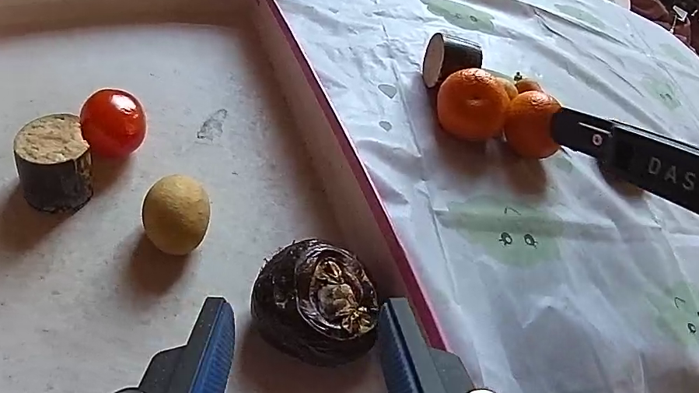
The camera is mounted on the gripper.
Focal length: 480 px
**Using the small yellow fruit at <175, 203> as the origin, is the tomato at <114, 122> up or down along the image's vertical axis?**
Up.

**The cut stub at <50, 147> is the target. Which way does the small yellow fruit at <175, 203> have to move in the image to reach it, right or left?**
Left.

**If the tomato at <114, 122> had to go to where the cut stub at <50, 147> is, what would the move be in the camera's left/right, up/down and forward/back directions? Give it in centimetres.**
1.9 cm to the left, 1.1 cm down and 2.0 cm back.

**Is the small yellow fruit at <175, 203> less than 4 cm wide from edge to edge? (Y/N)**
Y.

